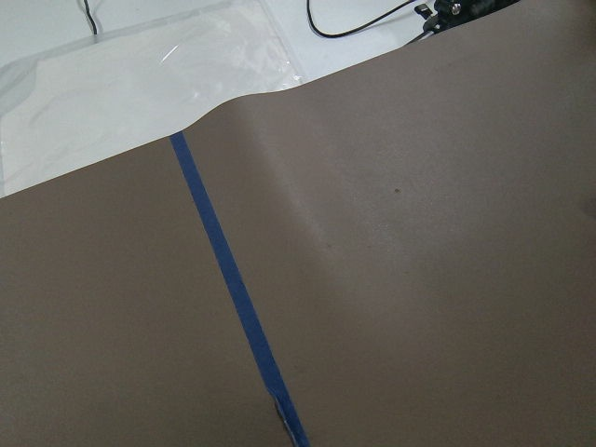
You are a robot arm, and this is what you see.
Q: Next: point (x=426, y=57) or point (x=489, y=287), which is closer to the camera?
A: Point (x=489, y=287), it seems.
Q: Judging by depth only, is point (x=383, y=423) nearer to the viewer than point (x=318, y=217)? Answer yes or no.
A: Yes.
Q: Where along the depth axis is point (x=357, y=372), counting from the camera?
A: Point (x=357, y=372) sits about 23.7 cm away.
